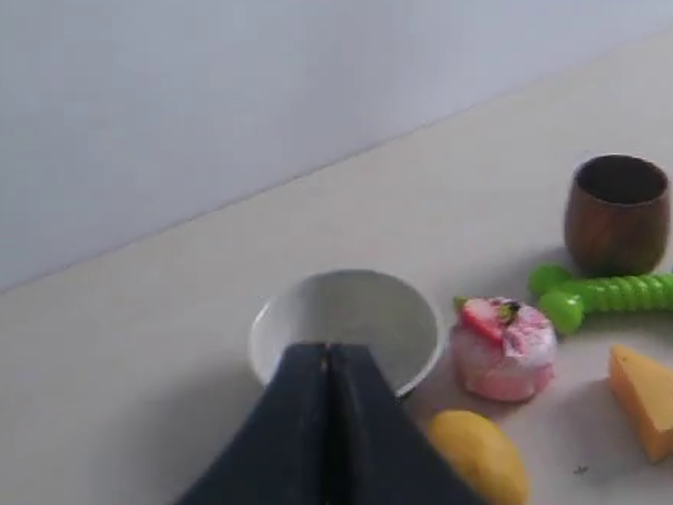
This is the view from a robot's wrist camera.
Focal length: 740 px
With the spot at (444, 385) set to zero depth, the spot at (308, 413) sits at -414mm.
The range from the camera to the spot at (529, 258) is 594mm.
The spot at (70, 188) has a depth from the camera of 612mm.
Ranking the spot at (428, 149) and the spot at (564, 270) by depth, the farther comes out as the spot at (428, 149).
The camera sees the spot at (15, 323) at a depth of 607mm.
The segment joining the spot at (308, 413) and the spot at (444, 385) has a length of 426mm.
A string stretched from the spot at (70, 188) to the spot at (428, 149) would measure 337mm.
